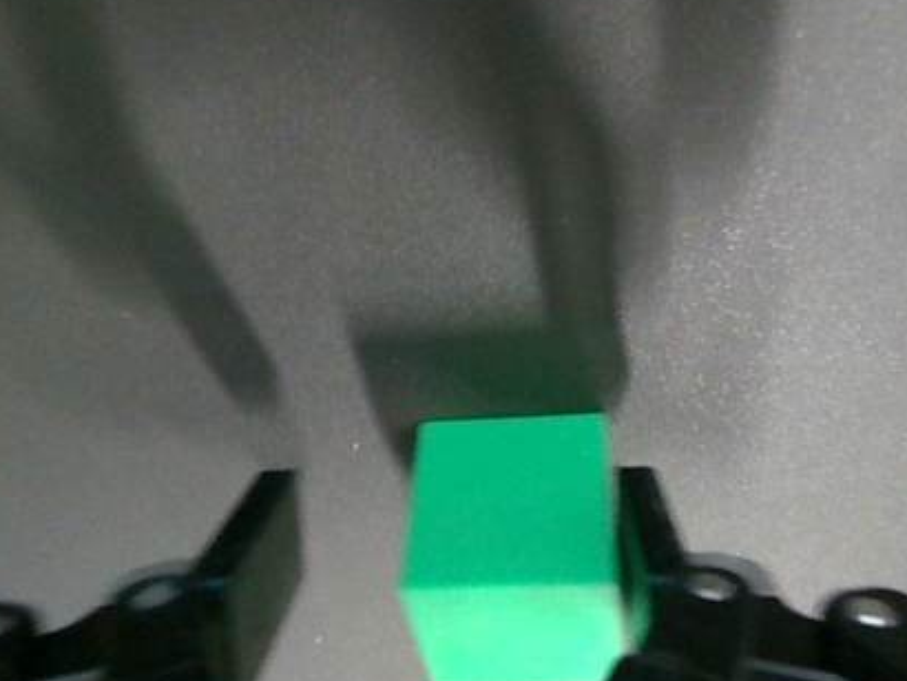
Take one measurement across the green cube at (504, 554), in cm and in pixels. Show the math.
Physical size: about 3.4 cm
Opposite edges: (404, 561), (615, 548)
Size in the image = sqrt((615 - 404)^2 + (561 - 548)^2) = 211 px
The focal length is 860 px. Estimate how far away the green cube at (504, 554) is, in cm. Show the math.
Depth = focal length * physical size / size in the image = 860 * 3.4 / 211 = 13.9 cm
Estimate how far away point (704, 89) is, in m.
0.11
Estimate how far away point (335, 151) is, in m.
0.12
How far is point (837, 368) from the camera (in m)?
0.15
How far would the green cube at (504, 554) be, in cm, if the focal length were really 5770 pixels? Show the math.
Depth = focal length * physical size / size in the image = 5770 * 3.4 / 211 = 93.0 cm
